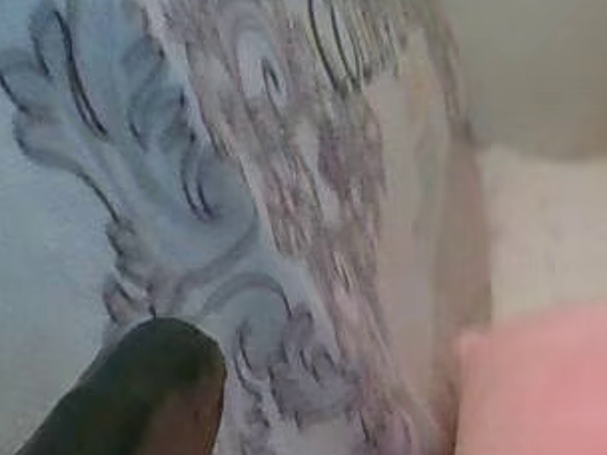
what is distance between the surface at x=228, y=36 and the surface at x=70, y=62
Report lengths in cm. 10.2 centimetres
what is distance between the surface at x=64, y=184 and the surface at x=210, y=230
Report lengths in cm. 5.6 centimetres
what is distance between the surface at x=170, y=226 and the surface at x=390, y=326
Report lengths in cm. 20.5 centimetres
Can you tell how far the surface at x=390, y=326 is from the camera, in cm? 37.7 centimetres
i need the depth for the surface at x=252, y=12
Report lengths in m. 0.296 metres
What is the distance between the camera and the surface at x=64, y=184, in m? 0.156 metres
